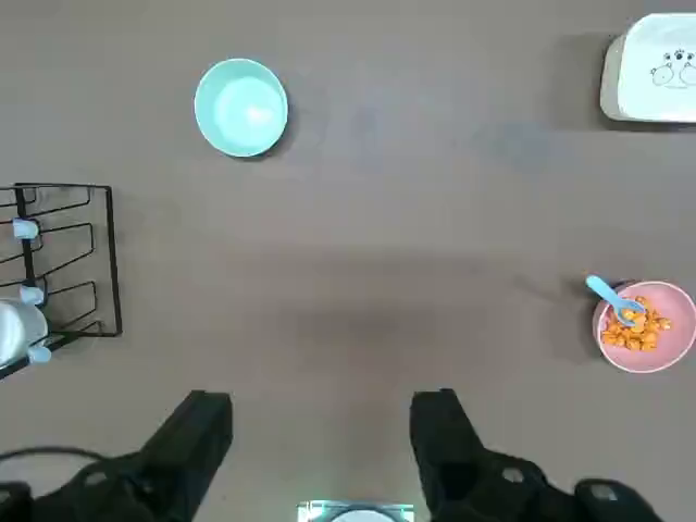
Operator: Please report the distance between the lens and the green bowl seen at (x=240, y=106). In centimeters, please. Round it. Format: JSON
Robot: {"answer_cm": 57}
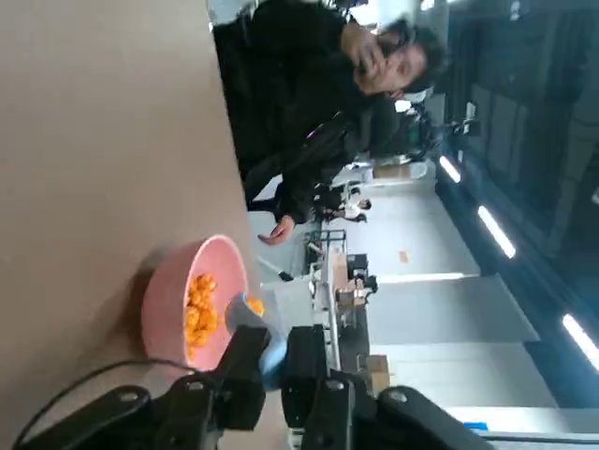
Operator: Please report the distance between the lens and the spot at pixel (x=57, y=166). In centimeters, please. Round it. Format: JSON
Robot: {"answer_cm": 22}
